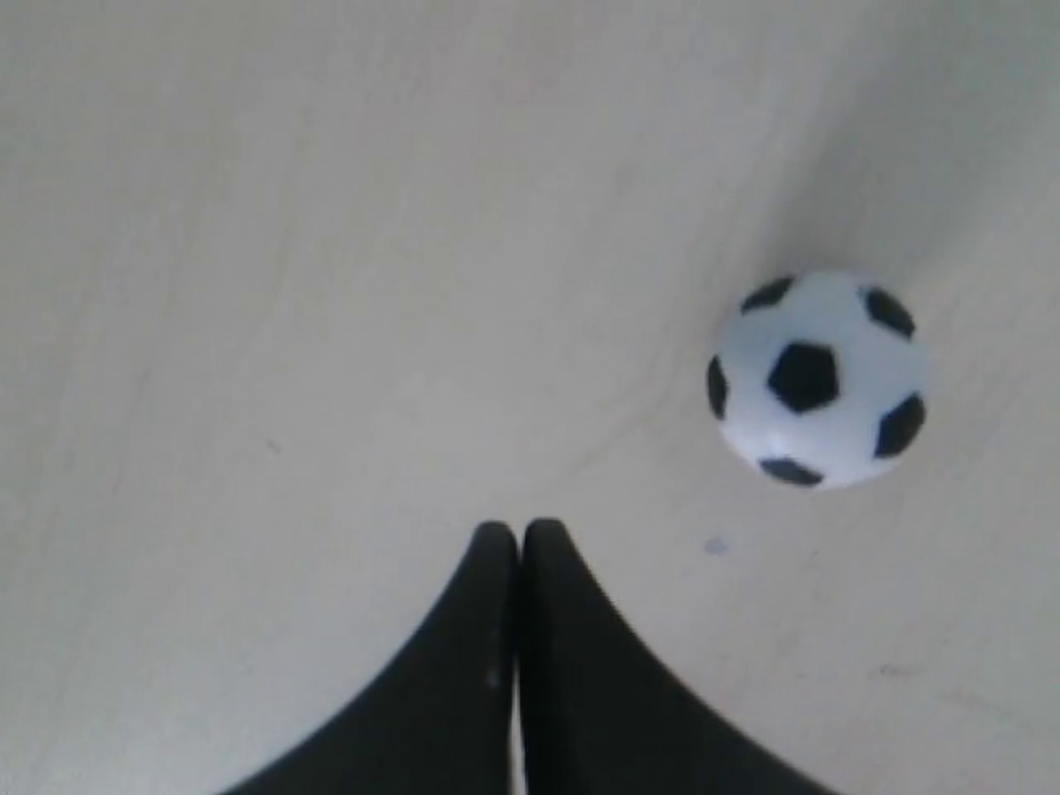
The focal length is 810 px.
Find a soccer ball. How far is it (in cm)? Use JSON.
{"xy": [815, 373], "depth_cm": 12.3}
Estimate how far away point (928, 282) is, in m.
0.15
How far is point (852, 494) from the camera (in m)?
0.17
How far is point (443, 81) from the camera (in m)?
0.14
